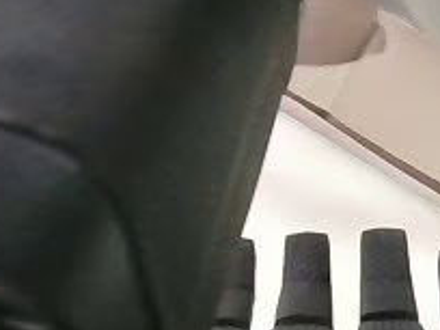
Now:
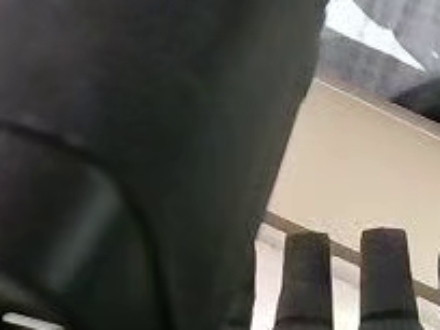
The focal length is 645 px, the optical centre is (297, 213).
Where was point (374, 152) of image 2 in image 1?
out of view
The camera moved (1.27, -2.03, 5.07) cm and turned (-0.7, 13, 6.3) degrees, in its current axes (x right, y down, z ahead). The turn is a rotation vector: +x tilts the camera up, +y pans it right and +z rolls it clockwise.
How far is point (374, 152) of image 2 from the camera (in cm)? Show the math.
In image 1: out of view, so can't triangulate
Depth by eye: about 32.5 cm
